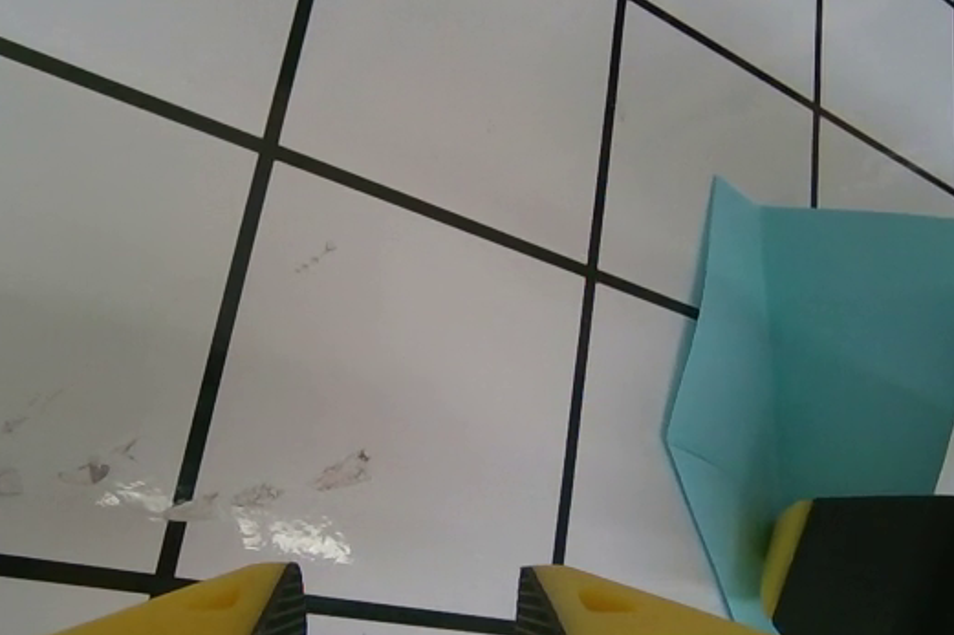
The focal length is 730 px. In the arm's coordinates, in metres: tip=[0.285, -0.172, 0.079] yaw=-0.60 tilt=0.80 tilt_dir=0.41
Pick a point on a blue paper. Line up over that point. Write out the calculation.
Blue paper: pixel (830, 357)
Where the gripper would land: (249, 548)
Error right in the picture ≈ 0.192 m
Error up in the picture ≈ 0.054 m
Picture right, in the arm's axes = (cos(yaw), sin(yaw)) = (cos(-0.60), sin(-0.60)) = (0.825, -0.565)
Picture up, in the arm's axes = (-sin(yaw), cos(yaw)) = (0.565, 0.825)
Move = error right · picture right + error up · picture up = 0.192 · (0.825, -0.565) + 0.054 · (0.565, 0.825) = (0.189, -0.064) m
Target = tip + move = (0.285, -0.172) + (0.189, -0.064) = (0.474, -0.236) m
Distance to move = √(0.189² + (-0.064)²) = 0.200 m
Lined up before moving (within 0.02 m)? 0.200 ≥ 0.02, so no
